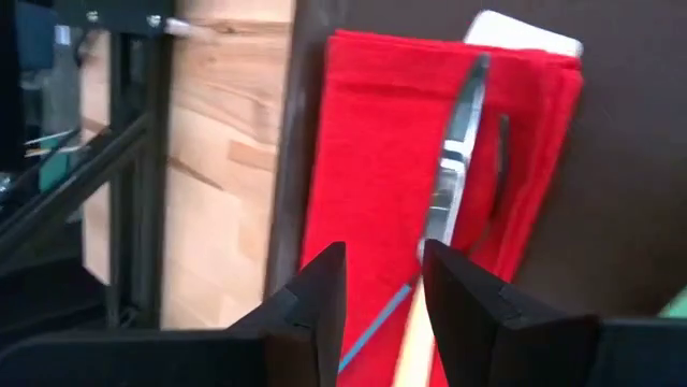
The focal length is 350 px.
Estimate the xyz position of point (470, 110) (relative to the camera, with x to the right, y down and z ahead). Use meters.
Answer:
(0.054, -0.037, 0.155)

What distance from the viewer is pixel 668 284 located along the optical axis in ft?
0.438

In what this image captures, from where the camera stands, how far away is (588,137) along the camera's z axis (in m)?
0.142

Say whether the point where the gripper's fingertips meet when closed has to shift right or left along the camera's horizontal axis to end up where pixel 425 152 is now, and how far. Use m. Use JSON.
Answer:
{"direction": "right", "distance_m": 0.027}

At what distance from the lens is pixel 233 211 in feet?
0.927

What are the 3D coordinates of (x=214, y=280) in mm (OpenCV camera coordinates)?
(-121, 77, 311)

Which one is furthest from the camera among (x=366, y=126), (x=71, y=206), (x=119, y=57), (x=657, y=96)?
(x=119, y=57)

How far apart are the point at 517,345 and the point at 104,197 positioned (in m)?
0.482

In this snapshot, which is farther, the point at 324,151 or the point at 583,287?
the point at 324,151

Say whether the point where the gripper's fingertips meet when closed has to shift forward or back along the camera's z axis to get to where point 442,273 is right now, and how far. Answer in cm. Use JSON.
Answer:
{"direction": "back", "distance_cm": 2.7}

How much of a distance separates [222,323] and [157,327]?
113 mm

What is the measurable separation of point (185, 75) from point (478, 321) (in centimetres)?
31.0

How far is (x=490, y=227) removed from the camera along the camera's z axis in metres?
0.158

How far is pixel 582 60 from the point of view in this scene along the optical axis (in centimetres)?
14.0

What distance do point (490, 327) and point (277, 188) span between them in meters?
0.177

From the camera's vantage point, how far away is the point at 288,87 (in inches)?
8.32

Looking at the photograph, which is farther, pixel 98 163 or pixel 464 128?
pixel 98 163

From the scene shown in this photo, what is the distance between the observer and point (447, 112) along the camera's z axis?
162 millimetres

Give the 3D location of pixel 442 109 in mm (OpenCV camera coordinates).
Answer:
(44, -40, 163)

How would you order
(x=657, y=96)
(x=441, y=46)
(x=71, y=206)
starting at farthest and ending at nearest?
(x=71, y=206) > (x=441, y=46) > (x=657, y=96)

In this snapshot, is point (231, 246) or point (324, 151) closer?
point (324, 151)

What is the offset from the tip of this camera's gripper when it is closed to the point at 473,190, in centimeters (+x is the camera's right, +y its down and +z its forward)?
(4.7, -2.0, 5.1)

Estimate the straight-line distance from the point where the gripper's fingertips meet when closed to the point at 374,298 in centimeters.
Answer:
9.9

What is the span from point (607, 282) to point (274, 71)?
221 mm

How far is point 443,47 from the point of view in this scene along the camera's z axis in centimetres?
16.0

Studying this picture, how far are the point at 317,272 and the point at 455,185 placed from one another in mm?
103

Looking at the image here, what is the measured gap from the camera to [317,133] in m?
0.212
